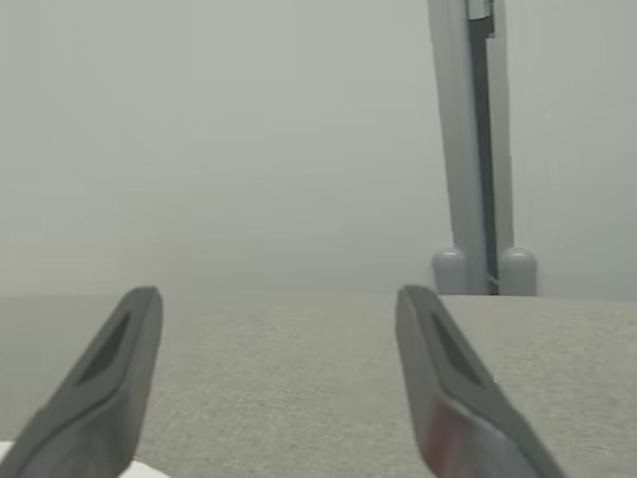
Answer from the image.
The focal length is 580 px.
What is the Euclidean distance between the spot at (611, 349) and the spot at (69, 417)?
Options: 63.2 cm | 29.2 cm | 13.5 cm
29.2 cm
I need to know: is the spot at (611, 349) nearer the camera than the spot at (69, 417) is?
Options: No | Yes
No
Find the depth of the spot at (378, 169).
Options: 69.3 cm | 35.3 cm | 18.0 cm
69.3 cm
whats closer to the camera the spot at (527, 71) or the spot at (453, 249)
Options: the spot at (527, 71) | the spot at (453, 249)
the spot at (527, 71)
